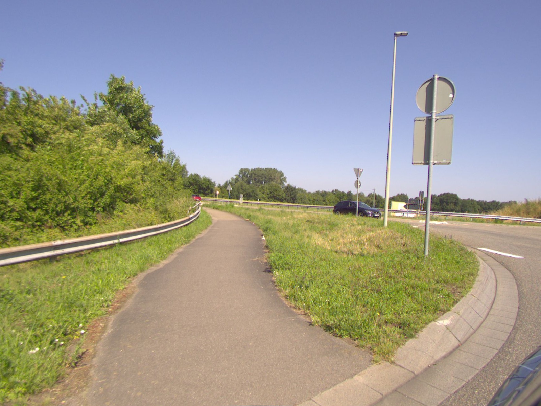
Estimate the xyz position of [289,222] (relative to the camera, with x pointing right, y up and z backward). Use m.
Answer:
(1.18, -1.16, -20.56)

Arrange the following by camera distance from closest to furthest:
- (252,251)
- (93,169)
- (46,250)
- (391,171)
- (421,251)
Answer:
(46,250)
(421,251)
(252,251)
(93,169)
(391,171)

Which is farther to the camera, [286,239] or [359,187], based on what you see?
[359,187]

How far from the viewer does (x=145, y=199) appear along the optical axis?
542 inches

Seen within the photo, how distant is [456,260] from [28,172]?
10700 millimetres

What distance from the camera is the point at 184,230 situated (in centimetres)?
1209

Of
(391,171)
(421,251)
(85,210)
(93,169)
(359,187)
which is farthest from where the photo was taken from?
(359,187)

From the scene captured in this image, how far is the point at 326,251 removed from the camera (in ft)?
31.7

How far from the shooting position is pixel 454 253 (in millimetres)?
8297

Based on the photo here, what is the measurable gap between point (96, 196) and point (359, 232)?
9.96 m

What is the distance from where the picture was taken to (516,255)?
904 centimetres

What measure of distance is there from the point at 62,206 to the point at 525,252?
12866 mm

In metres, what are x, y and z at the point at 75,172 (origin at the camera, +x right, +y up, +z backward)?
(-6.68, 1.01, -11.29)

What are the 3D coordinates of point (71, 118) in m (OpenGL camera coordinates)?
(-10.98, 4.44, -18.10)

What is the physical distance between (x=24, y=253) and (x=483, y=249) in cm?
1162

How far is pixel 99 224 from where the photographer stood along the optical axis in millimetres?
10439

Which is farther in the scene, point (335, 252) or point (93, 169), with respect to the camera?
point (93, 169)

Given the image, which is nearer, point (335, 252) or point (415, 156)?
point (415, 156)

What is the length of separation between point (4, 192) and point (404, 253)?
10060 millimetres

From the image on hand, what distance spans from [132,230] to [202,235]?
11.4 feet

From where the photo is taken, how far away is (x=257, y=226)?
17970 mm

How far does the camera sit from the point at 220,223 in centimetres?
1923

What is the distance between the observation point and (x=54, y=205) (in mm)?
8683
